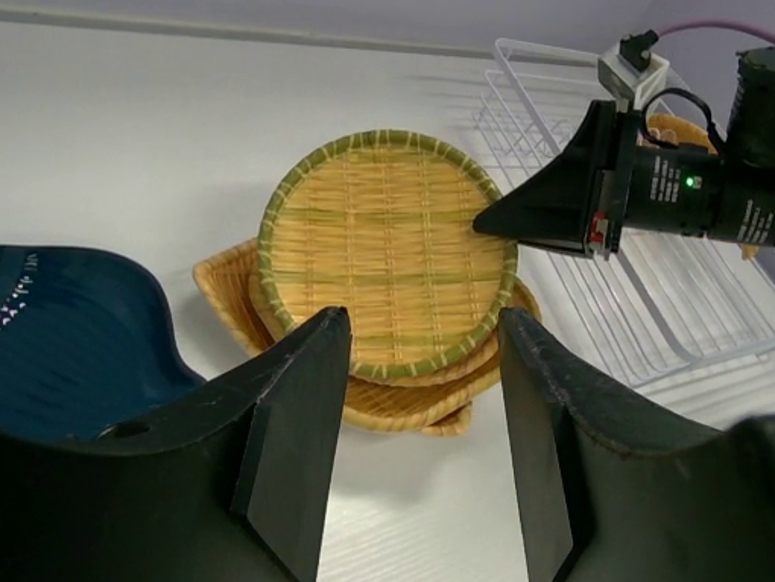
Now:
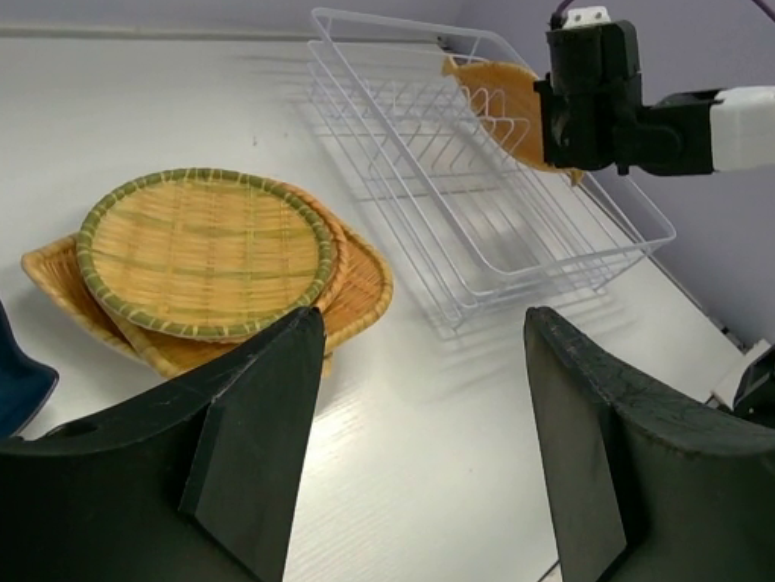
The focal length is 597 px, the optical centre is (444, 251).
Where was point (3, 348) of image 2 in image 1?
[165, 351]
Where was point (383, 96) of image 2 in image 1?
[549, 128]
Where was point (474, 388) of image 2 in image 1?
hidden
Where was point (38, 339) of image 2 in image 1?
[200, 348]
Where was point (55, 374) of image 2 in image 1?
hidden
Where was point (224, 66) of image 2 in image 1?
[397, 83]
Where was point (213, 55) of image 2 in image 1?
[389, 71]
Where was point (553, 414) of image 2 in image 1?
on the gripper
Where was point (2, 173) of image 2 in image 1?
[188, 174]
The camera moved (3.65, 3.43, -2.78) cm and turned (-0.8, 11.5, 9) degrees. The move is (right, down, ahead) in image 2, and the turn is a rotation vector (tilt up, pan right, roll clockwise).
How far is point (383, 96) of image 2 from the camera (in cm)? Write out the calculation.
Same point in image 1: (549, 128)
Lens distortion: small
With the camera's turn undone = (549, 128) rotated by (0.8, -11.5, -9) degrees = (408, 115)
Disparity in x = 408 - 383 = 25 px
Pixels from centre = 408 - 444 = -36 px
Depth = (focal length * move right - pixels from centre * move ahead) / disparity = (597 * 3.65 - (-36) * (-2.78)) / 25 = (2179.05 - 100.08) / 25 = 2078.97 / 25 = 83.2 cm
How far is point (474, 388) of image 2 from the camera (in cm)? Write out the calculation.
Same point in image 1: hidden, so can't triangulate
Depth by eye: about 54.9 cm
